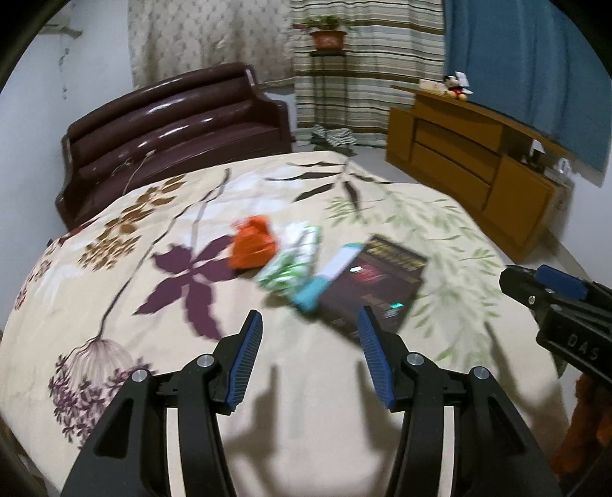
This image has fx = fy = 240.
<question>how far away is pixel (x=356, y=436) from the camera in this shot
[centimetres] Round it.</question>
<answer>approx. 11 centimeters</answer>
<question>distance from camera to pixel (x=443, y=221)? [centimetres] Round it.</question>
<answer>approx. 24 centimeters</answer>
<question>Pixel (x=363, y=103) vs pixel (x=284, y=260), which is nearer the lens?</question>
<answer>pixel (x=284, y=260)</answer>
